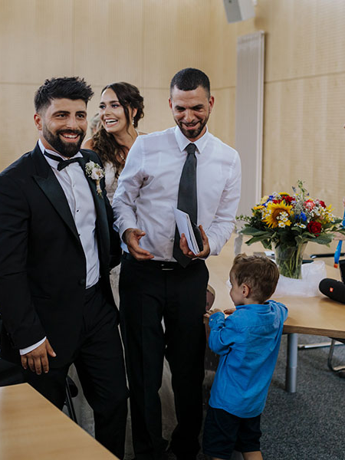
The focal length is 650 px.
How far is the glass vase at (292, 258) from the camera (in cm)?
333.4
